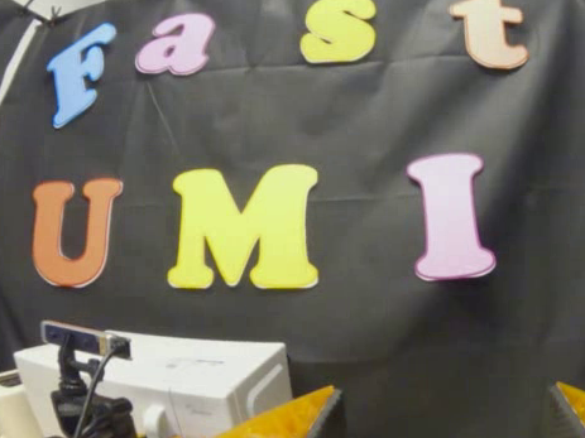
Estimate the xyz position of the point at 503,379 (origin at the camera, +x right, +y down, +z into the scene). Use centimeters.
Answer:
(40.4, 37.5, 67.6)

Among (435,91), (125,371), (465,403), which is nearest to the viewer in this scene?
(125,371)

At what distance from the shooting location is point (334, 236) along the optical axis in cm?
83.1

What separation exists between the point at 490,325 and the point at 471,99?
0.574 metres

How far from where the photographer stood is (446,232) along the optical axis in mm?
761

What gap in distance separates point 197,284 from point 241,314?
0.128 meters

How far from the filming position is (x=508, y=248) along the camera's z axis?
28.73 inches

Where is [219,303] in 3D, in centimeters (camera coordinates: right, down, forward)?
(-16.8, 20.2, 86.3)

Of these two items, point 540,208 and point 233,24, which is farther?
point 233,24

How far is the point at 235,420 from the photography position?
0.432 m

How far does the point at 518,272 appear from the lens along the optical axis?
714mm

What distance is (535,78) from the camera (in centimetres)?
77.5

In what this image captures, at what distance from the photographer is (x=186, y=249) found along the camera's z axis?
0.906 metres

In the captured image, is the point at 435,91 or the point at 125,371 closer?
the point at 125,371

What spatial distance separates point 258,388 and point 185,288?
416 millimetres

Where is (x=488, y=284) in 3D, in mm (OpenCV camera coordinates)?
(383, 150, 724)

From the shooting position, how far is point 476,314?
716 millimetres

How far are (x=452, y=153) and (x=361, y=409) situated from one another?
0.639 meters

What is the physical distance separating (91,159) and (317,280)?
71.0cm

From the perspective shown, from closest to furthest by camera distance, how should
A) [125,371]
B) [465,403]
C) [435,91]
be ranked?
[125,371] → [465,403] → [435,91]

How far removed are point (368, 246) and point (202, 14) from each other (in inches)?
34.85

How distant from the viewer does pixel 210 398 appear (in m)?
0.431
